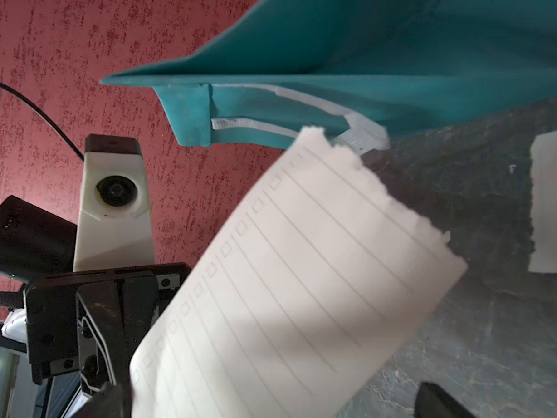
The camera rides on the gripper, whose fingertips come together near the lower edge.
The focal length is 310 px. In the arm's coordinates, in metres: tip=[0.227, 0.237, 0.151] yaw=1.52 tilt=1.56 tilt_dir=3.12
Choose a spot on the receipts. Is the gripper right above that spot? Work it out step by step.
Receipts: at (295, 303)
Going straight down, the gripper lands at: (266, 404)
Offset right in the image ≈ 0.028 m
Offset up in the image ≈ 0.014 m
Image right, in the arm's axes = (cos(yaw), sin(yaw)) = (cos(1.52), sin(1.52)) = (0.051, 0.999)
Image up, in the arm's axes = (-sin(yaw), cos(yaw)) = (-0.999, 0.051)
Move = offset right · image right + offset up · image up = 0.028 · (0.051, 0.999) + 0.014 · (-0.999, 0.051) = (-0.013, 0.029) m
New position = tip + move = (0.227, 0.237) + (-0.013, 0.029) = (0.214, 0.266) m
Distance to move = √((-0.013)² + 0.029²) = 0.032 m
Lined up (within 0.02 m)? 0.032 ≥ 0.02, so no
